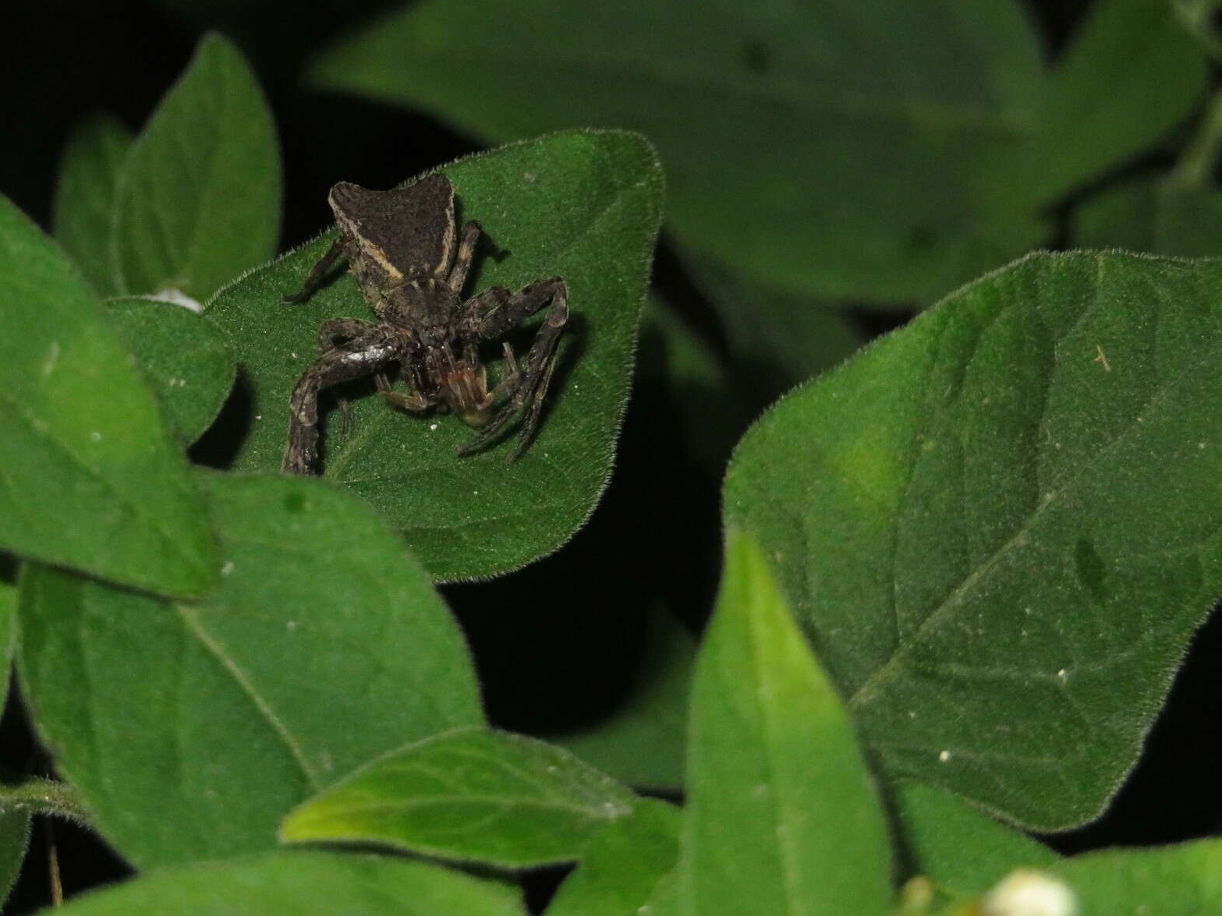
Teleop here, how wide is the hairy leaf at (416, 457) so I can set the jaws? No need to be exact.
I'd estimate 2 centimetres.
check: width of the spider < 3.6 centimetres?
yes
